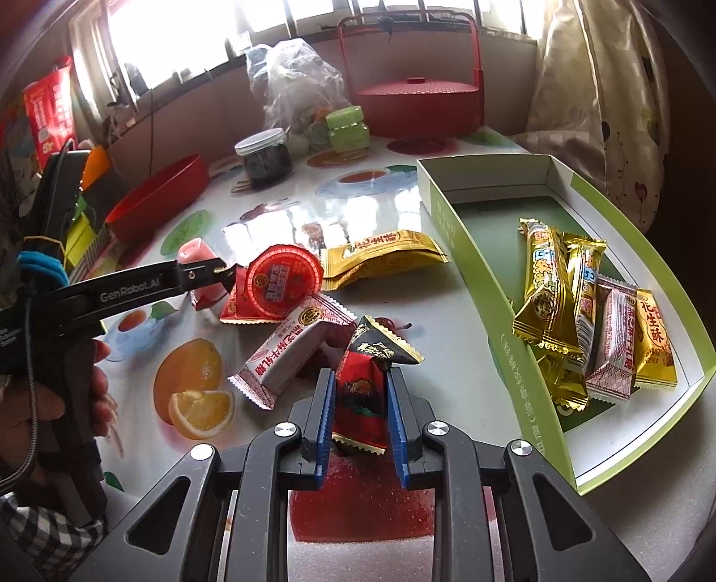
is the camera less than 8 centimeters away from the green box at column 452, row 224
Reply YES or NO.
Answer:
NO
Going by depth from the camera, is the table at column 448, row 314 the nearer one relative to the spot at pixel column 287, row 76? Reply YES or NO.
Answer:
YES
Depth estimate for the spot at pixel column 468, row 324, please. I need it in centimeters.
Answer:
About 14.4 centimeters
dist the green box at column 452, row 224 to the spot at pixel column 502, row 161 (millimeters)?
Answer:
About 120 millimeters
